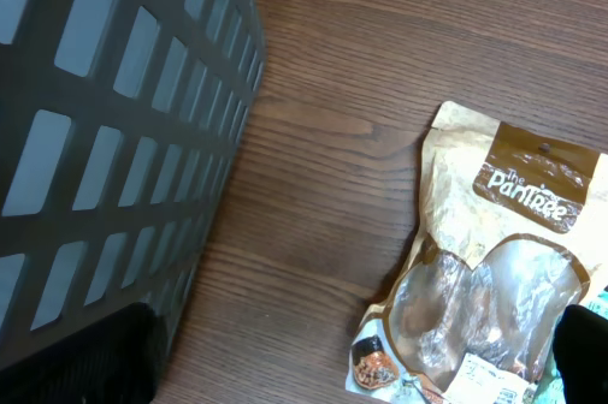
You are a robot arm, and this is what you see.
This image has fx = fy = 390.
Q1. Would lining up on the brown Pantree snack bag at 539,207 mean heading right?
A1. yep

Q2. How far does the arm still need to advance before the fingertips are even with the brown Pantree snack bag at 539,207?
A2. 6.3 inches

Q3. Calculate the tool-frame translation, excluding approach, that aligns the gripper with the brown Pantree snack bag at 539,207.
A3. 5.1 inches right; 2.1 inches down

